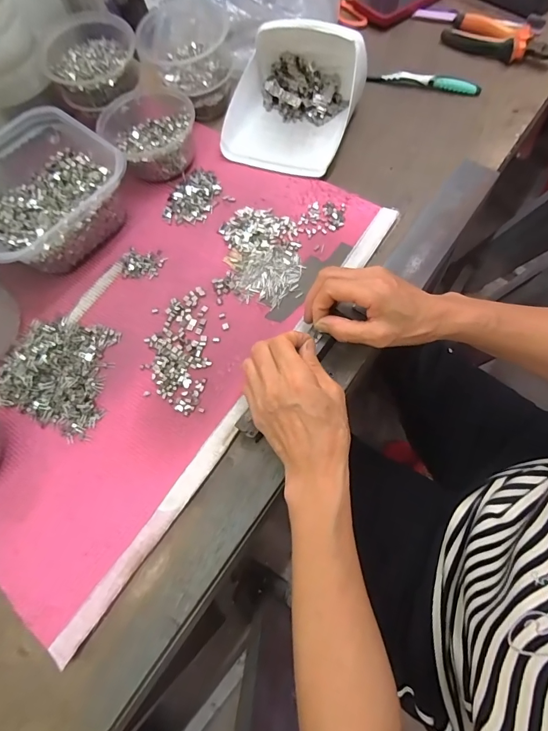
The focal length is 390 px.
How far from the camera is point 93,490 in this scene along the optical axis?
0.371m

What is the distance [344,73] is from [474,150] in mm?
200

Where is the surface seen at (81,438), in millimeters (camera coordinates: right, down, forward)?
(-186, 71, 388)

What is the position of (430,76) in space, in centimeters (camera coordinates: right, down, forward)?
(20.9, -38.7, 49.6)

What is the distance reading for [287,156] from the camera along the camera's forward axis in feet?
1.585

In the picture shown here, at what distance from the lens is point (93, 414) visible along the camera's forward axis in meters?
0.392

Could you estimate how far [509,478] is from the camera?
39.5cm

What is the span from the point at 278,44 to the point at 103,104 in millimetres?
242

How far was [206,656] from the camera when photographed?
89.0cm

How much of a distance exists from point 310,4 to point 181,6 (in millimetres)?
195

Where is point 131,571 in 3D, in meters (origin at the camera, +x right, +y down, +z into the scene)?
(-0.121, 0.176, 0.346)

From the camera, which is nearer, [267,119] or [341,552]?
[341,552]

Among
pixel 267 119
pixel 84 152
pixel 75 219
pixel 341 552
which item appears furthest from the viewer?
pixel 267 119

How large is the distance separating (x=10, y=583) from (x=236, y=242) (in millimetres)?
386

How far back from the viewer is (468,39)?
519 millimetres

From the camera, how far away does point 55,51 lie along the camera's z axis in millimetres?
485

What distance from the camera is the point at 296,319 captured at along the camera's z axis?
1.316 ft

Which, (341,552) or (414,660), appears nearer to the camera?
(341,552)

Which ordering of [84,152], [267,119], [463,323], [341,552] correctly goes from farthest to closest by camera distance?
[267,119]
[84,152]
[463,323]
[341,552]

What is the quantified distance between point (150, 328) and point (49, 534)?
21.1 centimetres

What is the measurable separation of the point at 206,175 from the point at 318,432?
0.358 metres

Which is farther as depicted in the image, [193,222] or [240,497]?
[193,222]

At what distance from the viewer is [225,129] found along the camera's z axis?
1.592 feet
